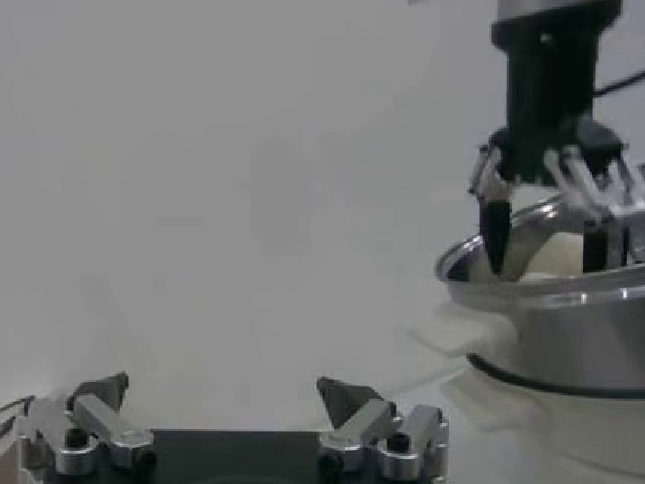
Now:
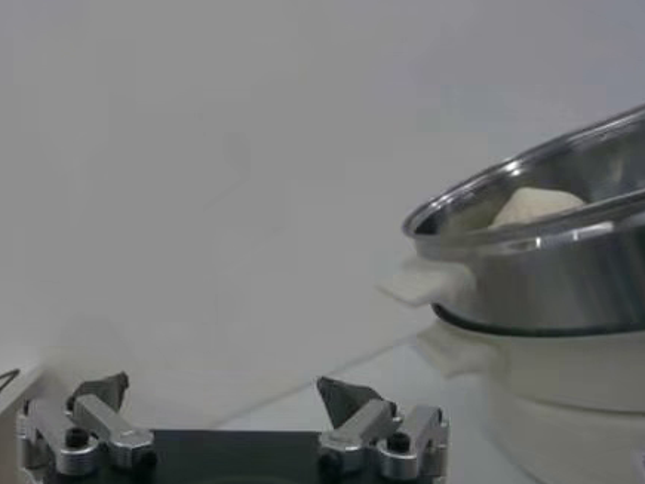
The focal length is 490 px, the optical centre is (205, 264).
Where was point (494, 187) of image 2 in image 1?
[528, 230]
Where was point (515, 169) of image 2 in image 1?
[550, 212]
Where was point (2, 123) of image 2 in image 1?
[28, 150]
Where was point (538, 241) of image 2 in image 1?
[584, 297]
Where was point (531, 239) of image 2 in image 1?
[576, 295]
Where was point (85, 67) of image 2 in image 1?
[112, 98]
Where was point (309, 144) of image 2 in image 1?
[333, 179]
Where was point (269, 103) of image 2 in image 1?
[294, 137]
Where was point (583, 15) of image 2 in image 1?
[614, 57]
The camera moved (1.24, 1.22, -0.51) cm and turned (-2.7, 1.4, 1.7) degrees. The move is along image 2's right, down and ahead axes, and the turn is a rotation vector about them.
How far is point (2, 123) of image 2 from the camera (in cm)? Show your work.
In image 1: (28, 150)
Lens distortion: small
Corrected for the turn = (28, 150) rotated by (2.7, -1.4, -1.7) degrees = (8, 130)
Shift in y = 130 - 123 = 7 px, too small to triangulate
Estimated depth ≈ 71.3 cm
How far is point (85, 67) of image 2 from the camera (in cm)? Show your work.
In image 1: (112, 98)
Lens distortion: small
Corrected for the turn = (112, 98) rotated by (2.7, -1.4, -1.7) degrees = (92, 74)
Shift in x = 92 - 85 = 7 px, too small to triangulate
Estimated depth ≈ 69.6 cm
